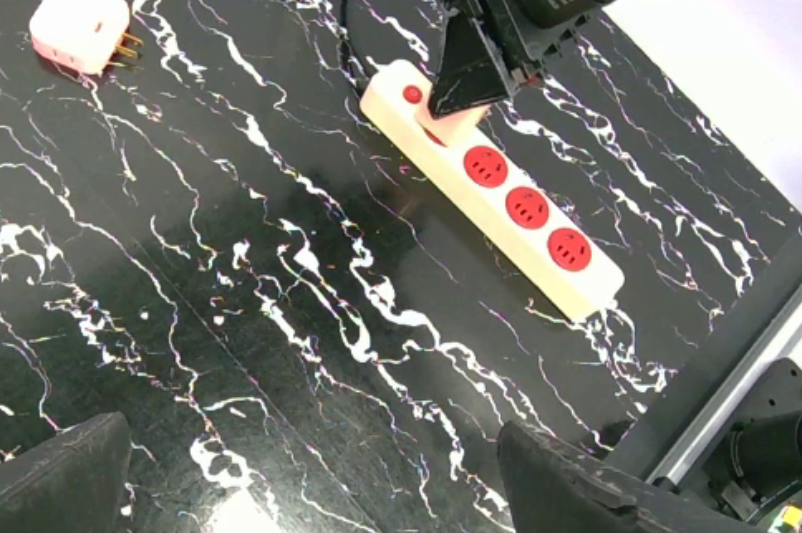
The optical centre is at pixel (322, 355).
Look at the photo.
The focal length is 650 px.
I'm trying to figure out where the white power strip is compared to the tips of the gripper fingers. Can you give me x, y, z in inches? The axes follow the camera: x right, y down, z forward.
4.1, -6.8, 13.5
